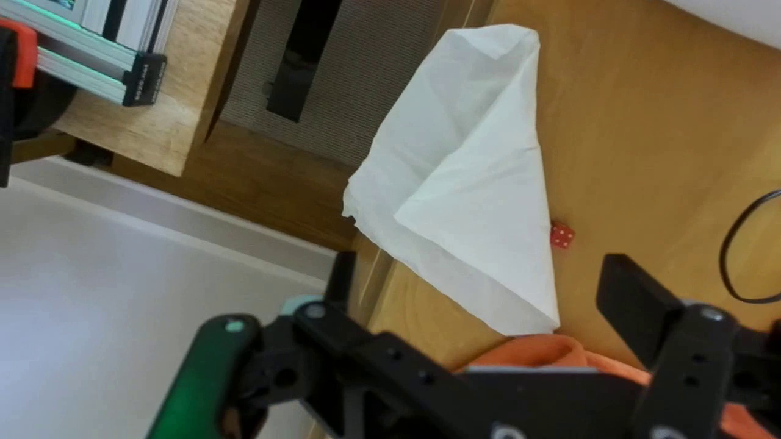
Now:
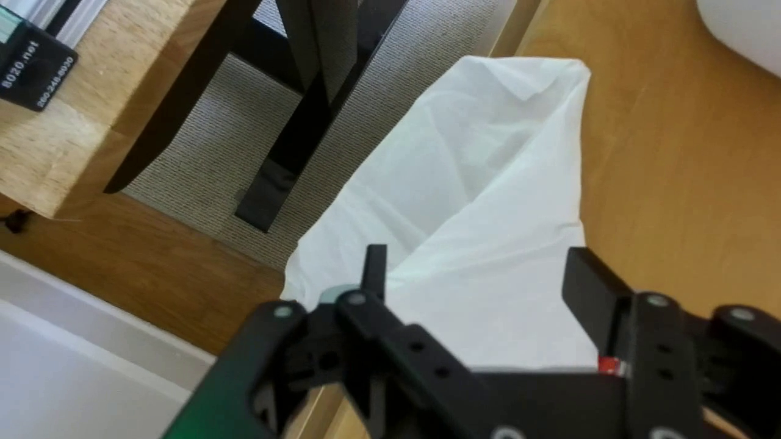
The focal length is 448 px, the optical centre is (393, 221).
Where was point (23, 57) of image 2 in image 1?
[142, 77]
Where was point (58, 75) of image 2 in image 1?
[159, 77]
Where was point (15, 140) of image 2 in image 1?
[142, 126]
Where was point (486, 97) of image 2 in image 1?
[468, 61]
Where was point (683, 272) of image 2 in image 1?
[615, 168]
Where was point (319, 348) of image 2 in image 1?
on the gripper
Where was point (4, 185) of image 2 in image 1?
[144, 158]
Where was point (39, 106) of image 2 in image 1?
[152, 101]
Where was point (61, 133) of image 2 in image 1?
[171, 117]
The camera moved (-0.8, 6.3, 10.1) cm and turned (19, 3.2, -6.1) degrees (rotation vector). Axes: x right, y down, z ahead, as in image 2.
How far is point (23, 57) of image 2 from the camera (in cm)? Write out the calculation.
Match in image 1: (142, 77)
Lens distortion: small
With the camera's turn undone = (142, 77) rotated by (-19, -3.2, 6.1) degrees = (133, 202)
Shift in y = 202 - 57 = 145 px
Pixels from centre = 202 - 221 = -19 px
Depth = (focal length · move down - pixels from centre · move ahead) / shift = (448 · 6.3 - (-19) · 10.1) / 145 = (2822.4 - (-191.9)) / 145 = 3014.3 / 145 = 20.8 cm
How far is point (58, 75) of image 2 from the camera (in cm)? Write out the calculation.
Match in image 1: (159, 77)
Lens distortion: small
With the camera's turn undone = (159, 77) rotated by (-19, -3.2, 6.1) degrees = (149, 204)
Shift in y = 204 - 75 = 129 px
Pixels from centre = 204 - 221 = -17 px
Depth = (focal length · move down - pixels from centre · move ahead) / shift = (448 · 6.3 - (-17) · 10.1) / 129 = (2822.4 - (-171.7)) / 129 = 2994.1 / 129 = 23.2 cm
